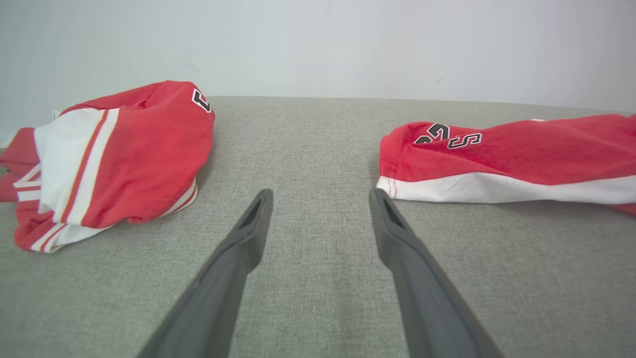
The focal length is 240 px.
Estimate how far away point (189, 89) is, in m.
0.24
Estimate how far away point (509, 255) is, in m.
0.16
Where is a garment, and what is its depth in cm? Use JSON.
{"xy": [564, 159], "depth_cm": 17.4}
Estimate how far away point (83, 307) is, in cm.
13.8
